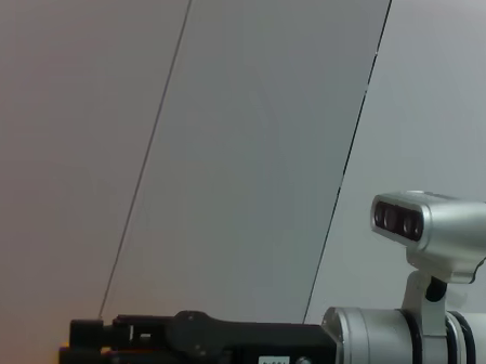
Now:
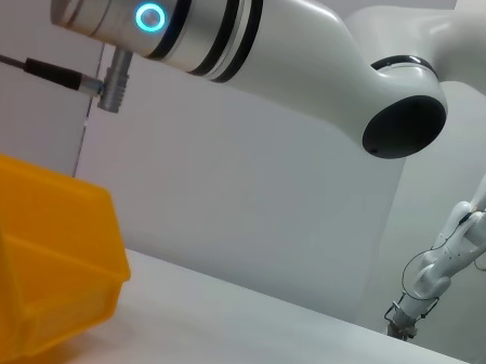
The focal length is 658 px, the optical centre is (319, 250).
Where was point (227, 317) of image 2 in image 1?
out of view
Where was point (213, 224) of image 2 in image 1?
out of view
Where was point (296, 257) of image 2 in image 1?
out of view
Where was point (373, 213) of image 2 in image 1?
out of view
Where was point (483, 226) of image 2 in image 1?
out of view
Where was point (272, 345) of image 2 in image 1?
out of view
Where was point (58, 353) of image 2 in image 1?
out of view
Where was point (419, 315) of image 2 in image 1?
out of view
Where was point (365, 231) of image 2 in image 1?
out of view
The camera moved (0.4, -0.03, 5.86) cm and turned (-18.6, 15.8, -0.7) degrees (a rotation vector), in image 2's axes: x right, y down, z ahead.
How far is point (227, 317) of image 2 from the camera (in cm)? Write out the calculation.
Same point in image 1: out of view, so can't triangulate
Depth ≈ 68.5 cm
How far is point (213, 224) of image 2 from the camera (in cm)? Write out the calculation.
Same point in image 1: out of view, so can't triangulate
Depth ≈ 84.5 cm
